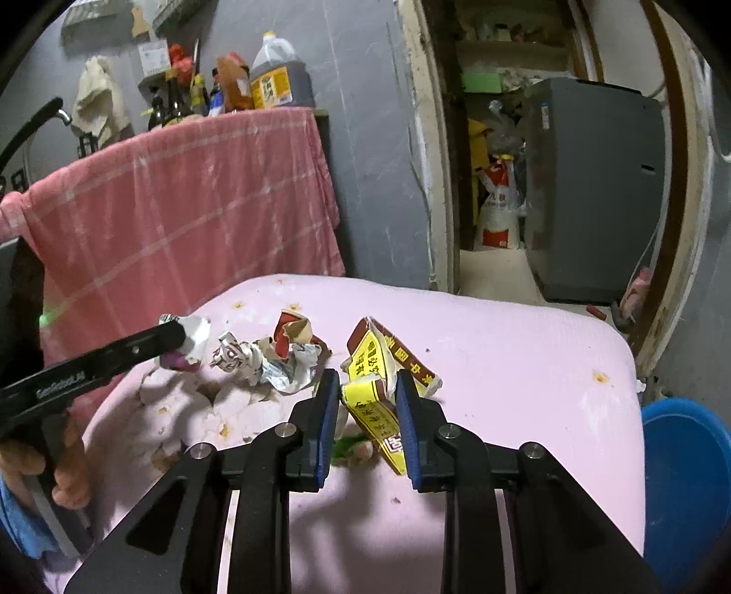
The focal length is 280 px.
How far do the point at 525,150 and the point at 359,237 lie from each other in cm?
101.2

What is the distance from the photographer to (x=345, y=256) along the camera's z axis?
2.482 ft

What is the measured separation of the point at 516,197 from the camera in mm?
1242

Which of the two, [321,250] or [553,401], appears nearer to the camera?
[553,401]

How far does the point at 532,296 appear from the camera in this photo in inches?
39.65

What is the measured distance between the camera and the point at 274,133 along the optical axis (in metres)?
0.406

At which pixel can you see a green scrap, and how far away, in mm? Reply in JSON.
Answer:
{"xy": [347, 446], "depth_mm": 135}

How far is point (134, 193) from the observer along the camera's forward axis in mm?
226

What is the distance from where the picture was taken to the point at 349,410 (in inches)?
4.65

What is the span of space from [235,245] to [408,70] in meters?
0.490

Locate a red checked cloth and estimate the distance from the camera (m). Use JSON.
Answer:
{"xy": [183, 220], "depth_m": 0.300}

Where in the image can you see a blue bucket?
[685, 457]

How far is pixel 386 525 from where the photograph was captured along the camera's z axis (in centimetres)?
10.2

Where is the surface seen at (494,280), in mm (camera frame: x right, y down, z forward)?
(589, -106, 1156)

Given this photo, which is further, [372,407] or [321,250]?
[321,250]

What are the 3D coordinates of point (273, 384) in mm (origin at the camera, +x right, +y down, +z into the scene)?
(-65, 58, 191)

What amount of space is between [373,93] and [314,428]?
636 mm

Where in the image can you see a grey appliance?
(594, 183)

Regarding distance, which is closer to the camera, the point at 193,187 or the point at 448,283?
the point at 193,187

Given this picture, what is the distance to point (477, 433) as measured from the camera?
0.446 feet

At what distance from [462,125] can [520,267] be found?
74.3 cm
